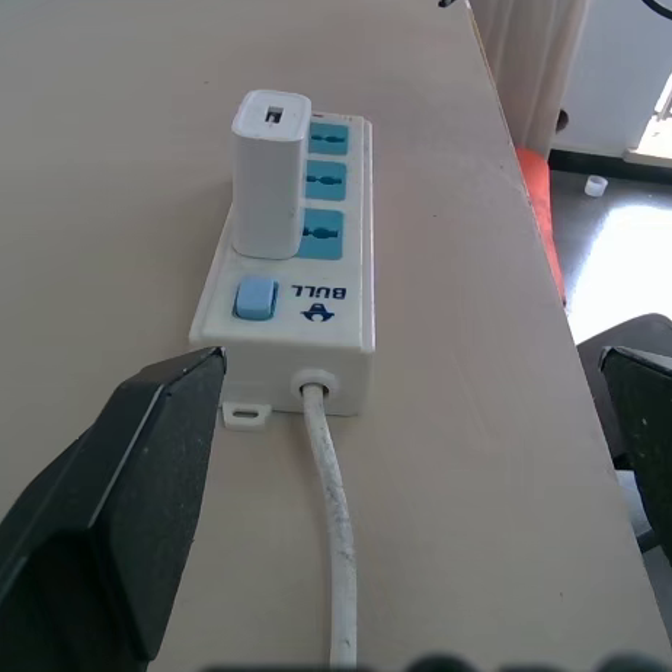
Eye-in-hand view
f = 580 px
Set the gripper width for the white charger at (268, 172): how wide is it (cm)? Answer in JSON.
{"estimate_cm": 2.3}
how long is the white charger at (268, 172)
(Unit: cm) Answer in JSON.
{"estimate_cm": 5.8}
